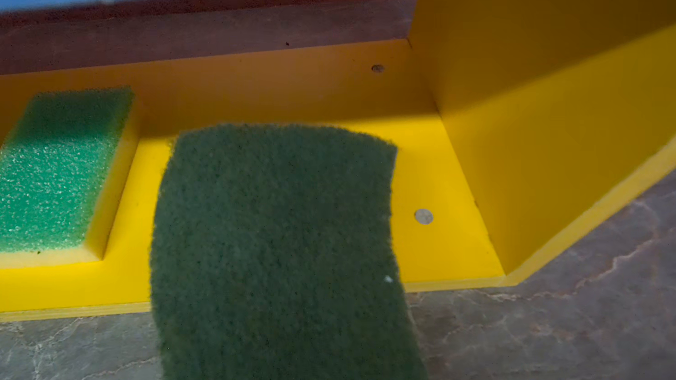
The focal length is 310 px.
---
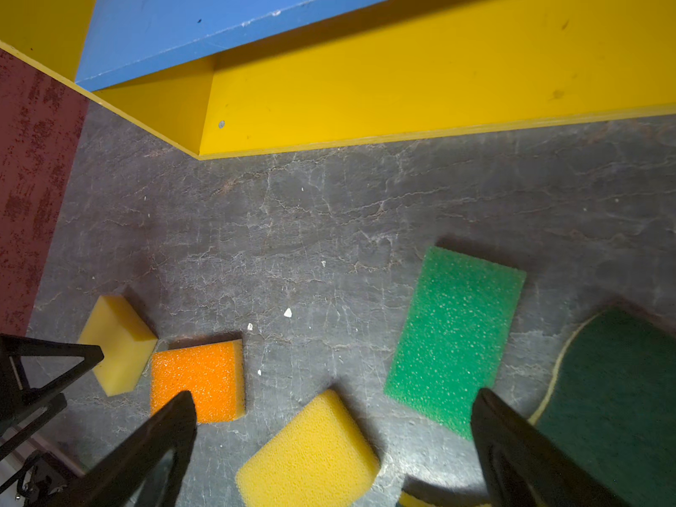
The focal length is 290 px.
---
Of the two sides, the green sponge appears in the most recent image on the right.
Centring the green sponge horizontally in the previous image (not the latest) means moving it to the right.
